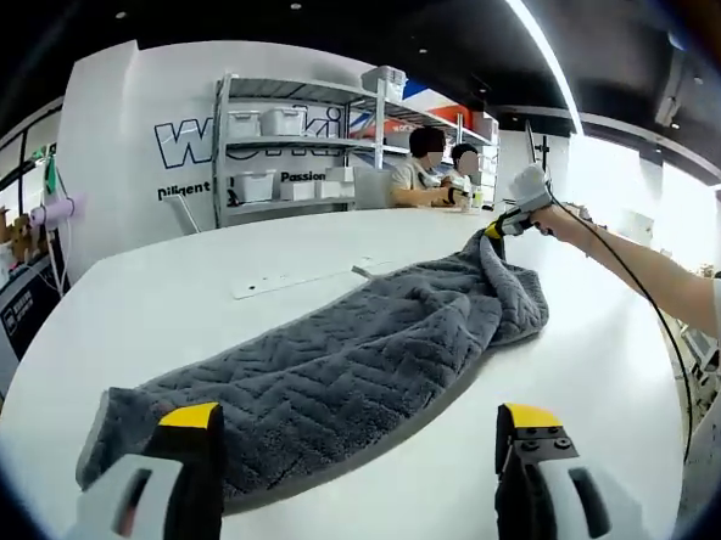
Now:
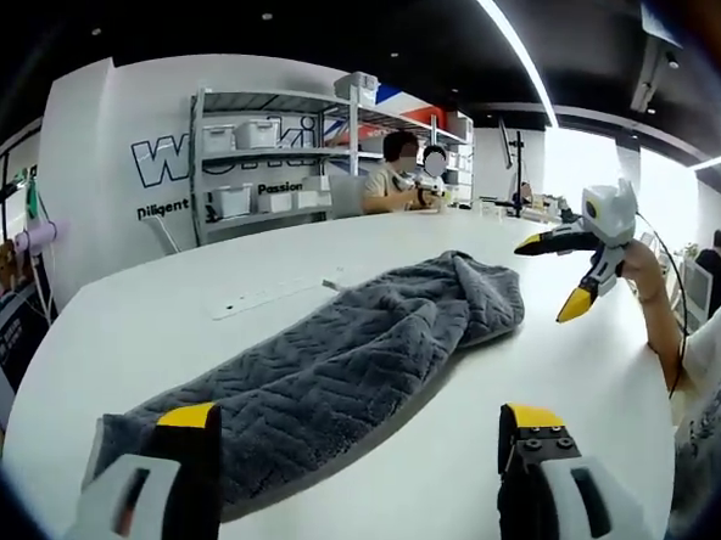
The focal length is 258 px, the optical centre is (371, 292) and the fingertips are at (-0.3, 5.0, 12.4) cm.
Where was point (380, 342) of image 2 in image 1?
[416, 330]
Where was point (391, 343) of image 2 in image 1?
[428, 333]
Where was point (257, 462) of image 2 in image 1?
[280, 451]
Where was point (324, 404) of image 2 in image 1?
[356, 391]
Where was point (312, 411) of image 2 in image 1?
[343, 398]
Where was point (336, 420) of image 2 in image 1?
[369, 409]
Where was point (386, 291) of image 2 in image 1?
[417, 281]
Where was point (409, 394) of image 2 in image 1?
[444, 387]
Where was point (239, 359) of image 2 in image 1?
[261, 339]
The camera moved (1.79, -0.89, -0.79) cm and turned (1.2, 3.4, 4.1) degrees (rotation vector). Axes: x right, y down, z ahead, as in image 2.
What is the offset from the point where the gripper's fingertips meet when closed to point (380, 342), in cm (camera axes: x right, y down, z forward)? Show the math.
Match in image 1: (416, 330)
Lens distortion: small
Without the rotation = (416, 330) rotated by (-1.2, -3.4, -4.1) degrees = (403, 332)
Parallax in x = 403 − 380 = 23 px
Pixels from centre = 403 − 371 = 32 px
Depth = (focal length × move right − pixels from centre × move ahead) ÷ parallax = (258 × 1.79 − 32 × (-0.79)) ÷ 23 = (461.82 − (-25.28)) ÷ 23 = 487.1 ÷ 23 = 21.2 cm
Right of the camera = (x − centre x) × depth ÷ focal length = (380 − 371) × 21.2 ÷ 258 = 0.7 cm
Down from the camera = (y − centre y) × depth ÷ focal length = (342 − 292) × 21.2 ÷ 258 = 4.1 cm
From the fingertips = (right, down, depth) − fingertips = (0.7, 4.1, 21.2) − (-0.3, 5.0, 12.4) = (1.0, -0.9, 8.8) cm
Between the fingers? no
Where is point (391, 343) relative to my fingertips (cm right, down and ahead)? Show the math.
Match in image 1: (428, 333)
Lens distortion: small
Without the rotation = (428, 333) rotated by (-1.2, -3.4, -4.1) degrees = (415, 334)
Parallax in x = 415 − 391 = 24 px
Pixels from centre = 415 − 371 = 44 px
Depth = (focal length × move right − pixels from centre × move ahead) ÷ parallax = (258 × 1.79 − 44 × (-0.79)) ÷ 24 = (461.82 − (-34.76)) ÷ 24 = 496.58 ÷ 24 = 20.7 cm
Right of the camera = (x − centre x) × depth ÷ focal length = (391 − 371) × 20.7 ÷ 258 = 1.6 cm
Down from the camera = (y − centre y) × depth ÷ focal length = (343 − 292) × 20.7 ÷ 258 = 4.1 cm
From the fingertips = (right, down, depth) − fingertips = (1.6, 4.1, 20.7) − (-0.3, 5.0, 12.4) = (1.9, -0.9, 8.3) cm
Between the fingers? no
